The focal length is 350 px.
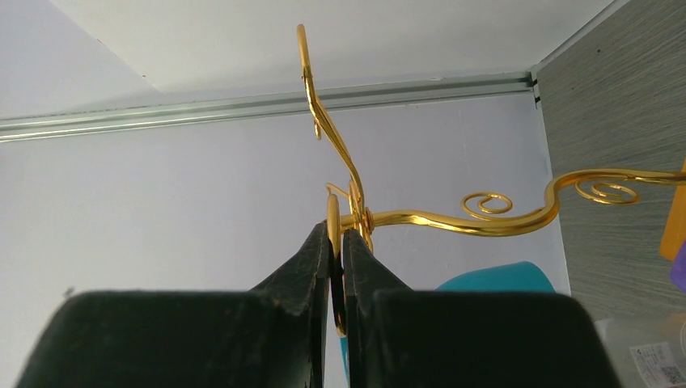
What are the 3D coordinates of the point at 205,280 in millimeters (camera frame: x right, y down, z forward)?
(-237, 144, 590)

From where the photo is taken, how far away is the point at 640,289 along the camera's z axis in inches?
15.53

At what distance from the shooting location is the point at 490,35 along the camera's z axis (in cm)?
45.7

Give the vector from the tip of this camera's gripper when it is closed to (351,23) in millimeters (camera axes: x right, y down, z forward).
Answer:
(11, -218, 258)

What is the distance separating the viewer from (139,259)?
1.939 ft

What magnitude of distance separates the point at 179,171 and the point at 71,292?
0.270 metres

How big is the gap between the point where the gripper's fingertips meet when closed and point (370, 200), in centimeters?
45.7

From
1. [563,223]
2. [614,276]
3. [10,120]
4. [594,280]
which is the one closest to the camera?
[614,276]

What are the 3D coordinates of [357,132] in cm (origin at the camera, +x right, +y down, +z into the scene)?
(2.1, -11.0, 61.3)

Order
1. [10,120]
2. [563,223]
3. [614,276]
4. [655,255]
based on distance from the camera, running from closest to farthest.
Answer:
1. [655,255]
2. [614,276]
3. [563,223]
4. [10,120]

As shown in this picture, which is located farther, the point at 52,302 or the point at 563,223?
the point at 52,302

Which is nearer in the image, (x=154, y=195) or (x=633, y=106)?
(x=633, y=106)

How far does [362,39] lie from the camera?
44.3cm

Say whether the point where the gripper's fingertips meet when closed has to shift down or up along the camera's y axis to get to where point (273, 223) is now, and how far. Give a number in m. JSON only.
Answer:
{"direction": "down", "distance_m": 0.032}

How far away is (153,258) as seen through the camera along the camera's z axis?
59.2 centimetres

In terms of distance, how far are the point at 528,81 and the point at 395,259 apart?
0.383 metres

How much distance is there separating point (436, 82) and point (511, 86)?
5.31 inches

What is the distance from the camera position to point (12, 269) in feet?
1.929

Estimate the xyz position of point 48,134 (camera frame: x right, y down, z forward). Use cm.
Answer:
(-51.1, -10.4, 59.6)

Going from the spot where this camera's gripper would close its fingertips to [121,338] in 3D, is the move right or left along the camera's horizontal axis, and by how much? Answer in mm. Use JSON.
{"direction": "left", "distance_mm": 17}

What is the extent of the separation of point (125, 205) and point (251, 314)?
67.5 centimetres

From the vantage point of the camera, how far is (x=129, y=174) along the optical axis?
1.976 feet

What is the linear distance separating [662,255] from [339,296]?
1.363ft

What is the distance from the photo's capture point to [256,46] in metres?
0.438

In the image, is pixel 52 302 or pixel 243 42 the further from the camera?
pixel 52 302

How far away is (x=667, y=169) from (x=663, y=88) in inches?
3.17

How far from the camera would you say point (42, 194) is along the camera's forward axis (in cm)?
59.8
